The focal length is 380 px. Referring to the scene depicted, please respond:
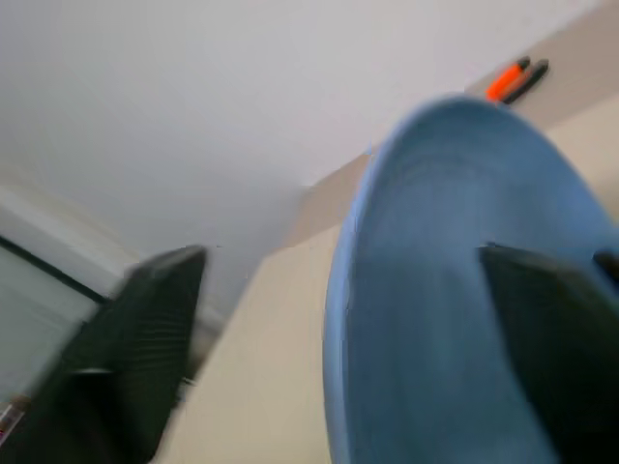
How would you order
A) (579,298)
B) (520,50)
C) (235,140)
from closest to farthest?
(579,298), (520,50), (235,140)

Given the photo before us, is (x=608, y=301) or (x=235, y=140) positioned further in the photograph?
(x=235, y=140)

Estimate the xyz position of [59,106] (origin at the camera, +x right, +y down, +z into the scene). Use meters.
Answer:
(-0.556, -0.283, 0.856)

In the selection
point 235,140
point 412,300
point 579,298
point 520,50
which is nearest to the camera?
point 579,298

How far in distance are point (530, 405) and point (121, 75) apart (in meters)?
0.909

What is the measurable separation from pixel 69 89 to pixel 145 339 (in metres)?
0.967

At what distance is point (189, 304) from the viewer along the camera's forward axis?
0.085m

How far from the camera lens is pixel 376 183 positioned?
0.315 ft

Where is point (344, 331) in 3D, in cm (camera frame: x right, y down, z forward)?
(0.8, 2.0, 7.6)

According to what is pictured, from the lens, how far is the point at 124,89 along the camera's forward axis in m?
0.806

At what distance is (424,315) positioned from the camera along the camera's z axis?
0.114m

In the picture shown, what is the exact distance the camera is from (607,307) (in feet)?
0.214

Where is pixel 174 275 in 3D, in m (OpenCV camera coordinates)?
(-0.027, 0.009, 0.078)

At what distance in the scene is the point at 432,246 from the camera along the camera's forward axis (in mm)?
129

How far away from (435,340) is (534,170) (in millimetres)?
102

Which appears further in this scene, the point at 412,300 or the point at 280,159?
the point at 280,159

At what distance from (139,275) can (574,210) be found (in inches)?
7.09

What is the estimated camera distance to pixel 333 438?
2.76 inches

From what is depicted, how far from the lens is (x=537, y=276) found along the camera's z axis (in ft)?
0.252

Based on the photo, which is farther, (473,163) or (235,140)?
(235,140)

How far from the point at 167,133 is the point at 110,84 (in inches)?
5.93

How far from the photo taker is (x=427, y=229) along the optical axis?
130mm

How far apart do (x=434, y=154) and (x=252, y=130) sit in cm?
70.3
